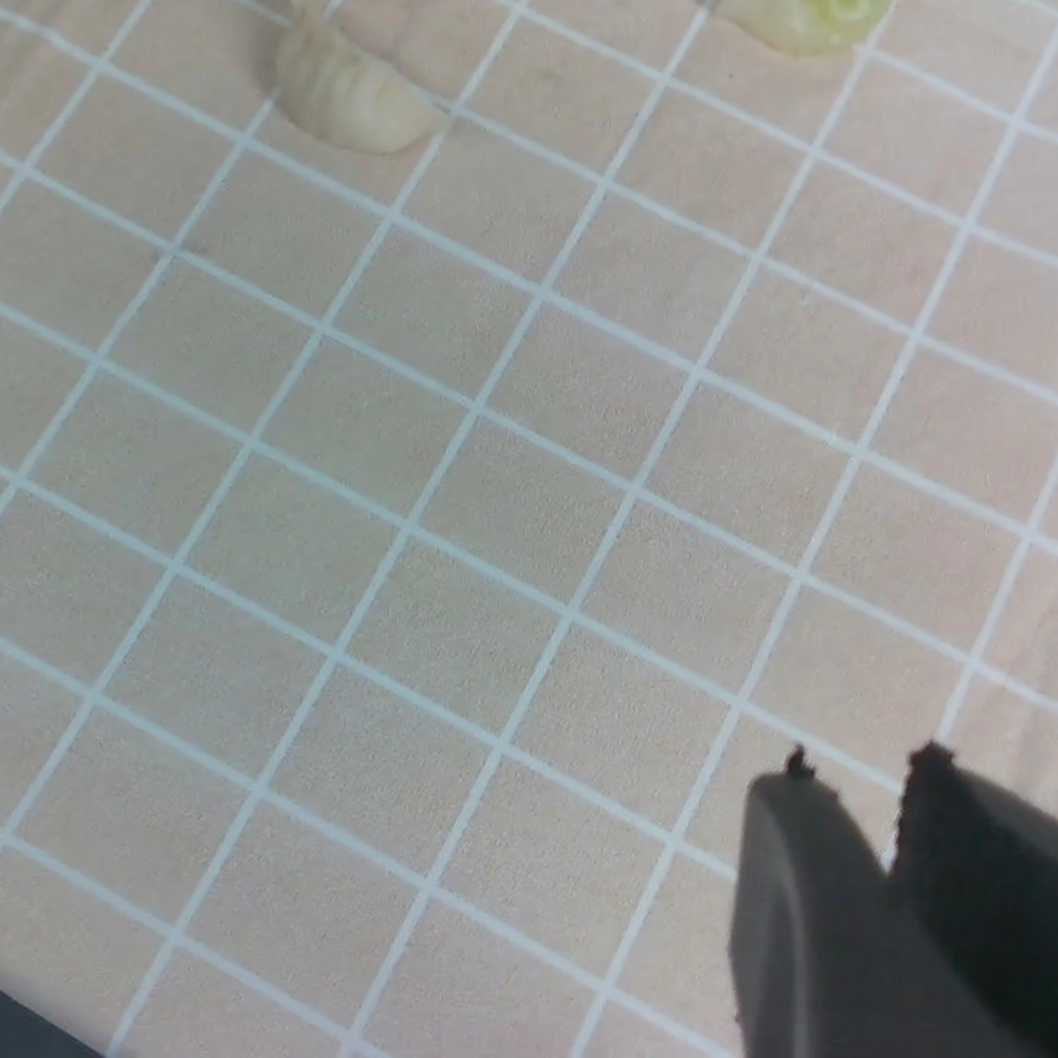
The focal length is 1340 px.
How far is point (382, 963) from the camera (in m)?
0.33
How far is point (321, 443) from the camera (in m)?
0.37
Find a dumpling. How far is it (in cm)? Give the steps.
Pixel: (352, 101)
Edges: (279, 42), (404, 146)
Span in pixels = sqrt((404 - 279)^2 + (146 - 42)^2) = 163 px
True span: about 5.0 cm
Distance = focal length * true span / span in pixels = 1340 * 5.0 / 163 = 41.1 cm
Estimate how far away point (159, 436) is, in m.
0.37
